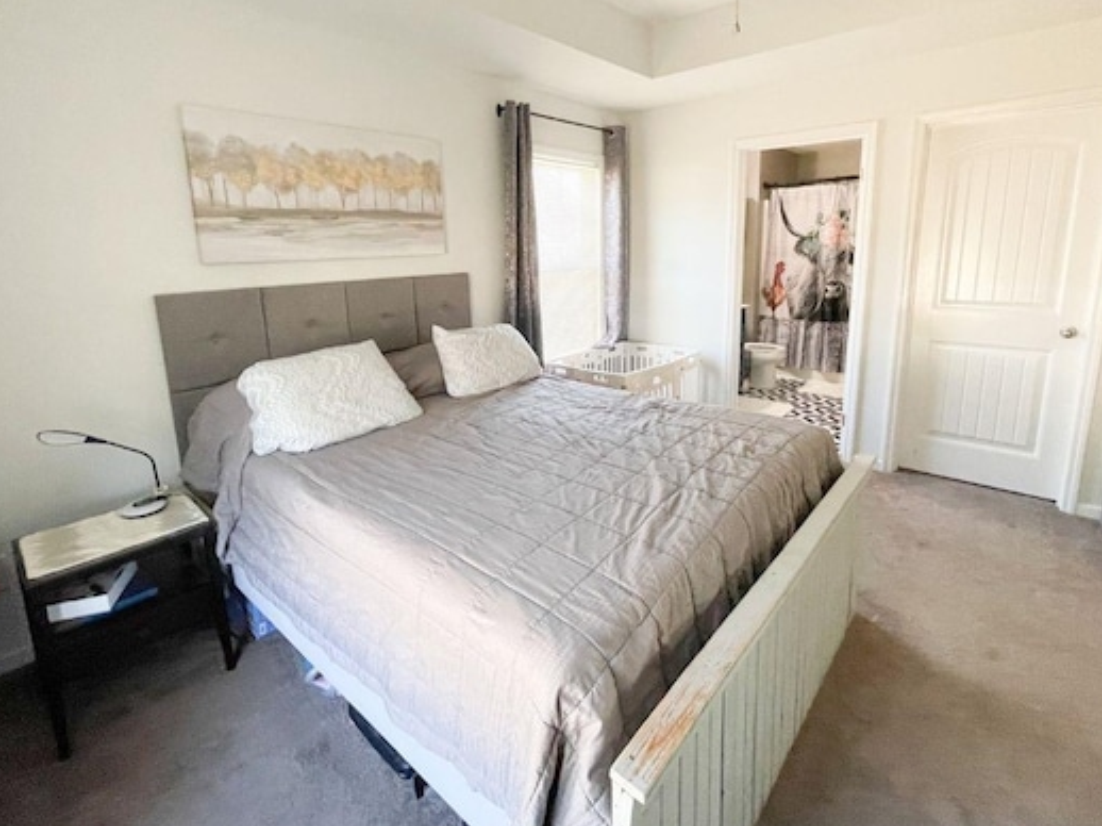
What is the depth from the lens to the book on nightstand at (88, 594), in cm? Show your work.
Edge pixels: (46, 613), (137, 572)
Actual span across the line of sight ~ 30.9 cm
Span in pixels = sqrt((137 - 46)**2 + (613 - 572)**2) = 100 px
Focal length ~ 530 px
Depth = focal length * actual span / span in pixels = 530 * 30.9 / 100 = 163.8 cm
